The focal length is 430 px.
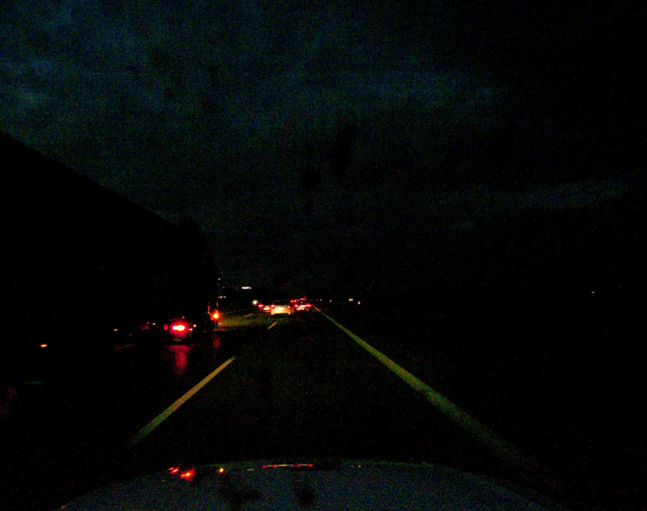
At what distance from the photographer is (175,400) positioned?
6.17 meters

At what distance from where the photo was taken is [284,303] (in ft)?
114

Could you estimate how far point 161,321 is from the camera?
45.3 ft

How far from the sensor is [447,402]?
606cm

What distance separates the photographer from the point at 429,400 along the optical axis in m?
6.16

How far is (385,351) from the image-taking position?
11.9m

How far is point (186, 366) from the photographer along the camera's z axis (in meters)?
9.42

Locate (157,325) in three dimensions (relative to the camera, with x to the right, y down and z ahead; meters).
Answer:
(-5.41, 2.26, 13.51)

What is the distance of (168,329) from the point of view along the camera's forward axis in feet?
44.4

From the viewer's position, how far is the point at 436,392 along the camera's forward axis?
6646mm
